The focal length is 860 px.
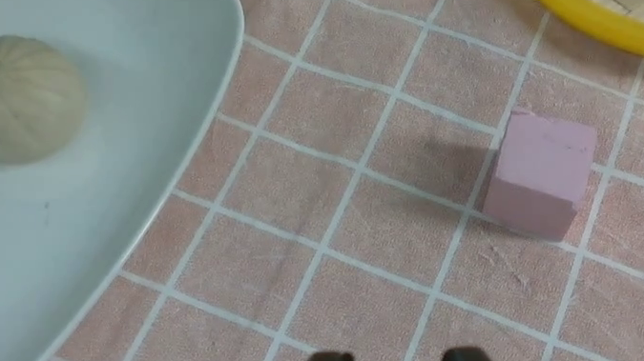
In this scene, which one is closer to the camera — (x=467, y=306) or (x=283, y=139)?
(x=467, y=306)

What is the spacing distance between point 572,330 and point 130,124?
0.197m

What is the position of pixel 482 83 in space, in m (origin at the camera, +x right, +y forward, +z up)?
(0.071, 0.379, 0.043)

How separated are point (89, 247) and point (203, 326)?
0.054 meters

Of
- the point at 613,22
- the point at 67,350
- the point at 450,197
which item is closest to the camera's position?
the point at 67,350

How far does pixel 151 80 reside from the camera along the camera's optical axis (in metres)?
0.374

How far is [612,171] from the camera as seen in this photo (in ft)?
1.172

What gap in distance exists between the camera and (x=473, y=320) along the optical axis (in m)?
0.327

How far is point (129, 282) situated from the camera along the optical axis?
1.106 ft

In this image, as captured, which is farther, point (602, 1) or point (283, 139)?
point (602, 1)

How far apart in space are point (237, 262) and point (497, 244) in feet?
0.341

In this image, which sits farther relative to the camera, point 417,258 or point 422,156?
point 422,156

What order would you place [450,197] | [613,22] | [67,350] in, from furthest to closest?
[613,22] > [450,197] > [67,350]

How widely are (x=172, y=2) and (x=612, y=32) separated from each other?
19.5 centimetres

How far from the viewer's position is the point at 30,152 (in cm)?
34.0

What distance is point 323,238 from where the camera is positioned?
0.344 m

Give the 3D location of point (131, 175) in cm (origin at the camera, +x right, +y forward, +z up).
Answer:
(-7.6, 35.1, 0.2)

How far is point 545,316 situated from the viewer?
328mm

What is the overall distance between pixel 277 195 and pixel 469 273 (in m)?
0.084

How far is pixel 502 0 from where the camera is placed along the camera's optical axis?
1.324 ft

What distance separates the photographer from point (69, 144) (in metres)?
0.359

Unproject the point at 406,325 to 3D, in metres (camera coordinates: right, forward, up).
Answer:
(0.032, 0.327, -0.055)

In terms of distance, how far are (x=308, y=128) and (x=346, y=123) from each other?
1.6 cm
